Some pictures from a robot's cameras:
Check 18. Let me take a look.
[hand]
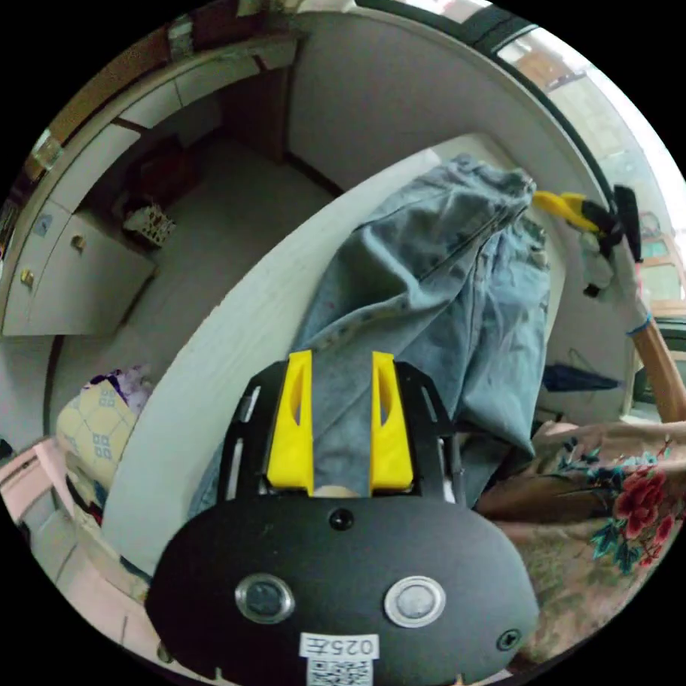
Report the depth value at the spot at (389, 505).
4.5 centimetres
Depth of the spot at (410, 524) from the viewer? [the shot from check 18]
4.0 centimetres
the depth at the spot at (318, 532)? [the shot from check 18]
4.0 centimetres
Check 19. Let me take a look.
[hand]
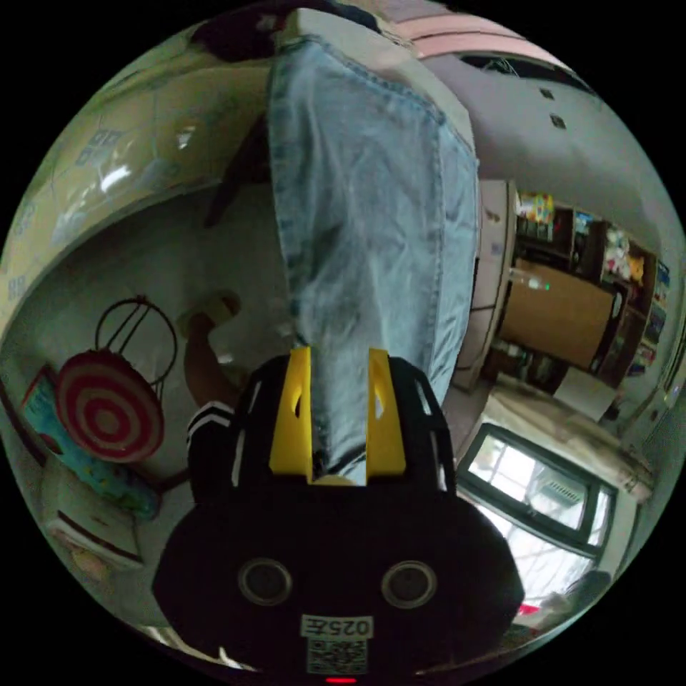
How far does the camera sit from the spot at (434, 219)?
22.3 centimetres
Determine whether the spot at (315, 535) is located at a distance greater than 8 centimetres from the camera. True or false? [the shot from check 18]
false
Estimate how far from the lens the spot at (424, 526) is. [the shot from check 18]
3.9 centimetres
